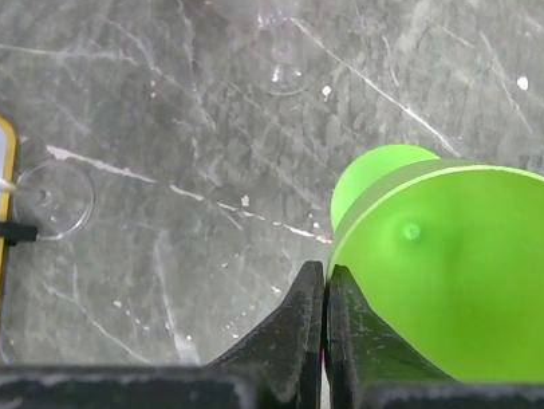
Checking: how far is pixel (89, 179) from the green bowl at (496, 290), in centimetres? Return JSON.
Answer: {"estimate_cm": 35.8}
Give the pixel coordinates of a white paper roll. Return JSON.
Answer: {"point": null}
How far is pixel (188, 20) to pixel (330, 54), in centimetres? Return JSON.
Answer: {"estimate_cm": 12.6}
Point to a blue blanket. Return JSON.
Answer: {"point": null}
